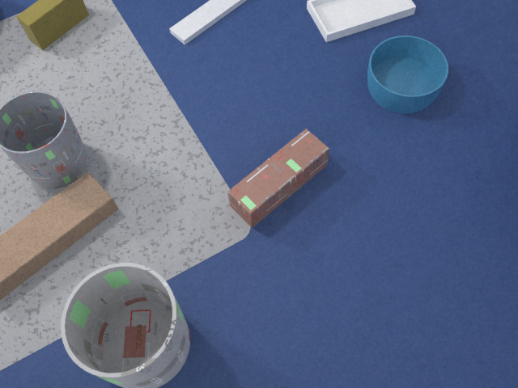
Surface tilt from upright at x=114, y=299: 2°
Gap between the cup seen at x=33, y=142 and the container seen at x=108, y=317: 143 millimeters
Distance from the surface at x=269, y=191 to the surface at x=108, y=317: 188 millimeters
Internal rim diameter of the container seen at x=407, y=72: 80 millimeters
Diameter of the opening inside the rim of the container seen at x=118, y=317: 82 millimeters
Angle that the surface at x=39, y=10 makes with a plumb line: 90°
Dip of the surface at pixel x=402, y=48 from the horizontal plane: 85°
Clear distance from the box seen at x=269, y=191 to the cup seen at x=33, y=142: 159 millimeters
